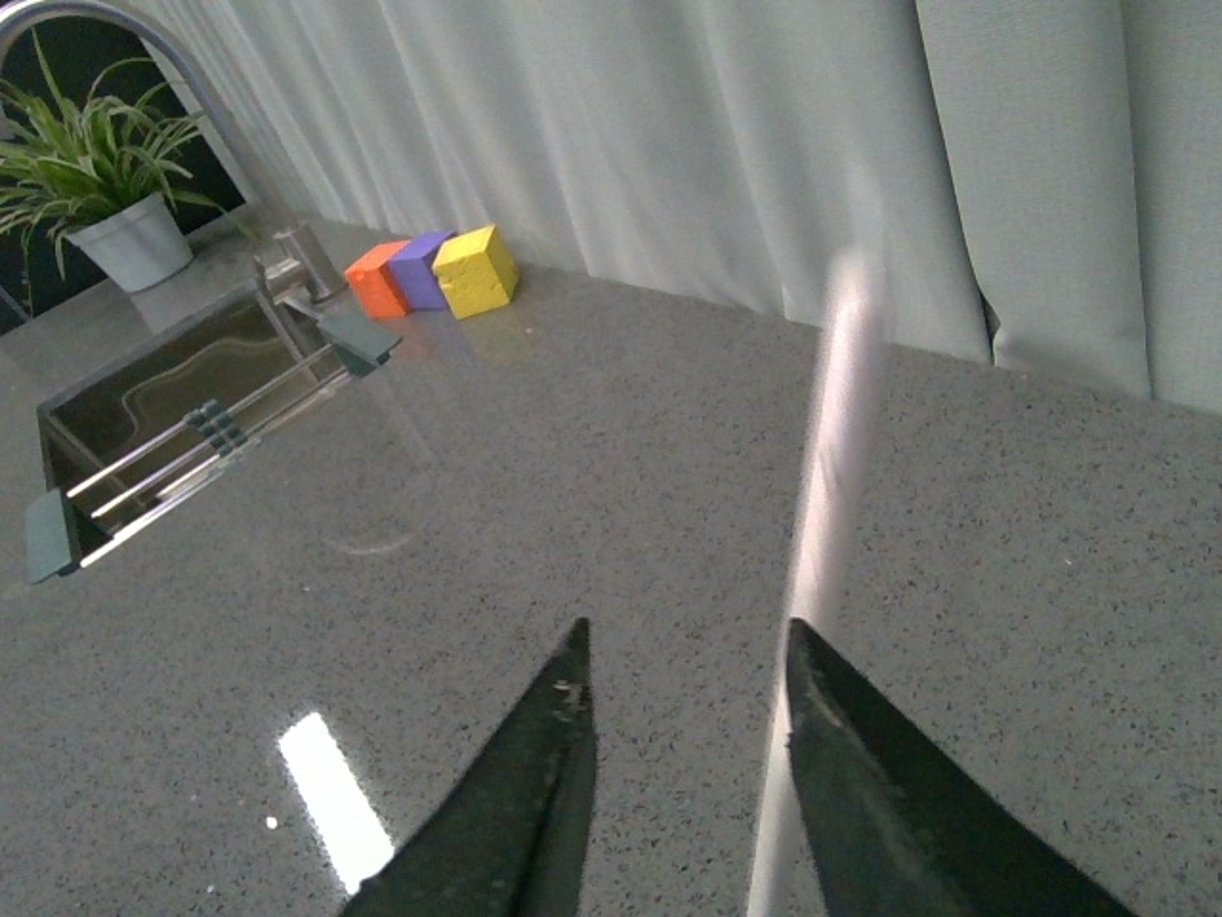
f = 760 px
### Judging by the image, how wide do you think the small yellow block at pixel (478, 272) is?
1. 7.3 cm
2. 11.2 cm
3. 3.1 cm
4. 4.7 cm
1

